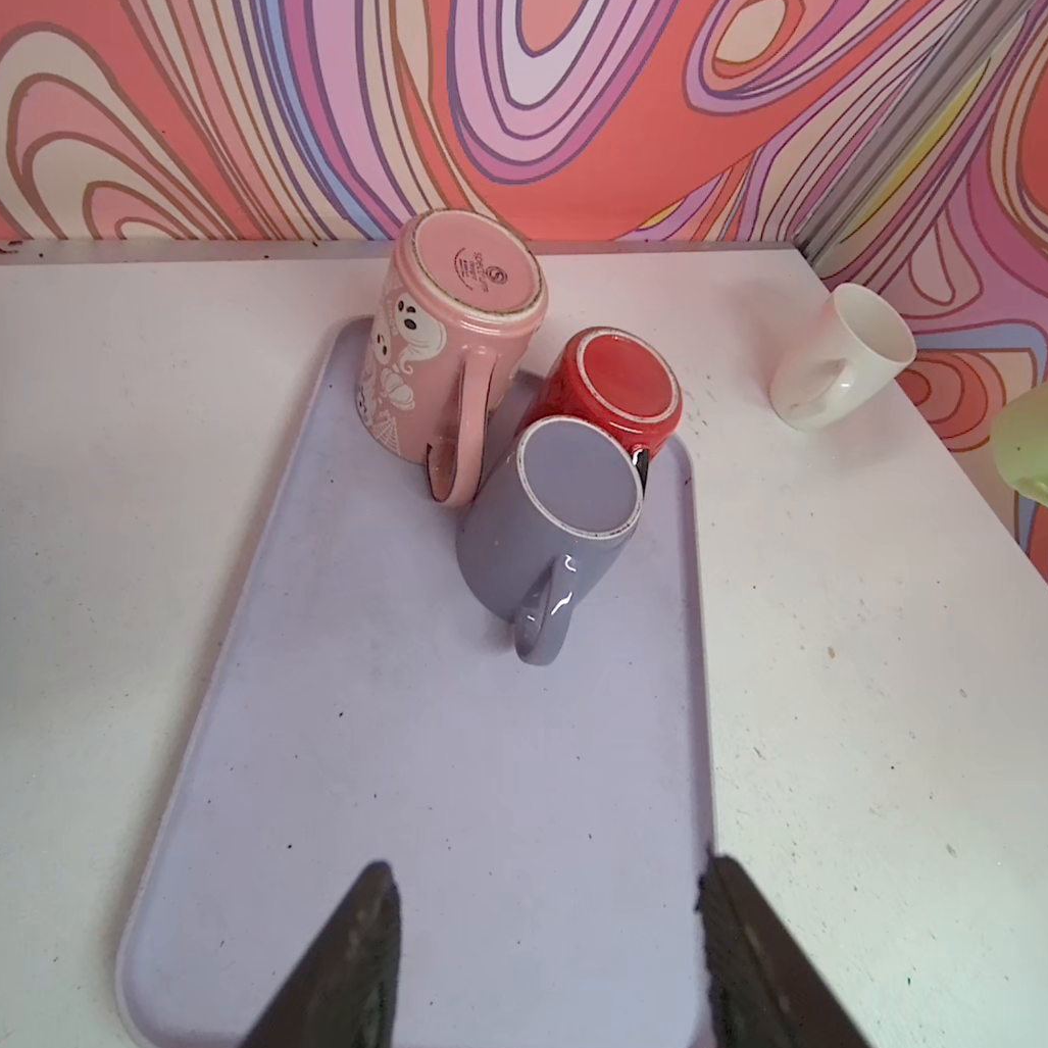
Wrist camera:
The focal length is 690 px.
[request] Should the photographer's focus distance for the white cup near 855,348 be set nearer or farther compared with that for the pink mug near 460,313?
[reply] farther
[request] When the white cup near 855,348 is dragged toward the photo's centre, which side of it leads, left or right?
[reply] left
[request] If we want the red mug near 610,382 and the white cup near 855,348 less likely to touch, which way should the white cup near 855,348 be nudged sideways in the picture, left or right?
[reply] right
